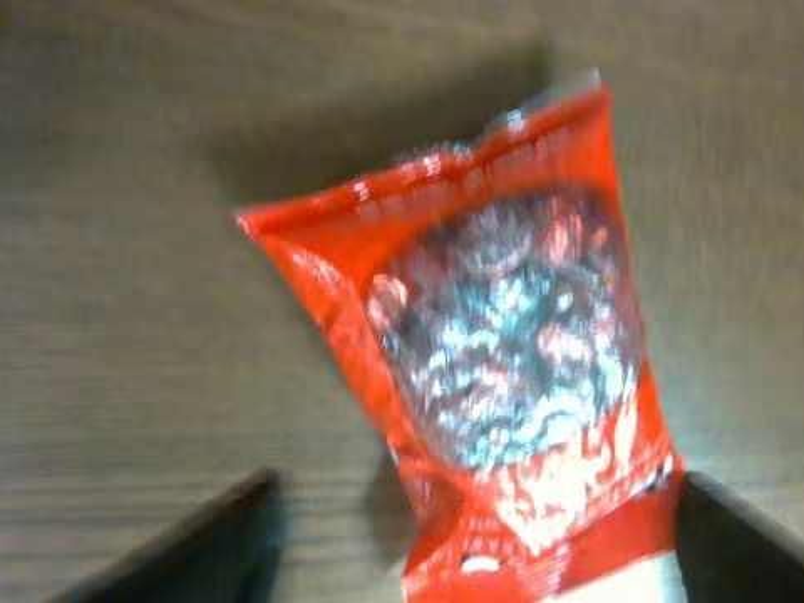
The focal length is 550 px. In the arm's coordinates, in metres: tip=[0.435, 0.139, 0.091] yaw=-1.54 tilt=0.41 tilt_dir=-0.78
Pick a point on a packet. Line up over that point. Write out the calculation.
Packet: at (453, 260)
Going straight down, the gripper lands at: (392, 360)
Gap right in the picture ≈ 0.007 m
Gap up in the picture ≈ 0.039 m
Picture right, in the arm's axes = (cos(yaw), sin(yaw)) = (cos(-1.54), sin(-1.54)) = (0.031, -1.000)
Picture up, in the arm's axes = (-sin(yaw), cos(yaw)) = (1.000, 0.031)
Move = gap right × picture right + gap up × picture up = 0.007 × (0.031, -1.000) + 0.039 × (1.000, 0.031) = (0.039, -0.006) m
Goal = tip + move = (0.435, 0.139) + (0.039, -0.006) = (0.474, 0.133) m
Distance to move = √(0.039² + (-0.006)²) = 0.039 m
Lined up before moving (within 0.02 m)? 0.039 ≥ 0.02, so no
